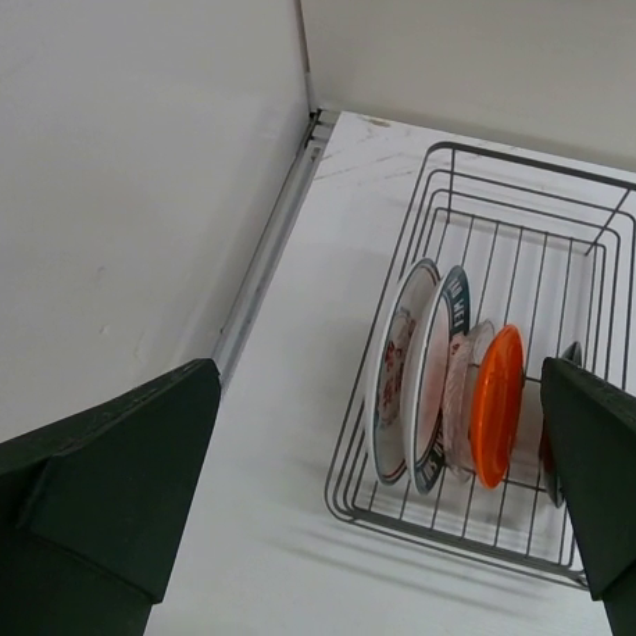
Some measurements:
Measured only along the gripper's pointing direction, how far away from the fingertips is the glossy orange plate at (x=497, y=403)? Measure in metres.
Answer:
~0.154 m
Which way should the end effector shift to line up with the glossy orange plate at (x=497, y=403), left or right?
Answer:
right
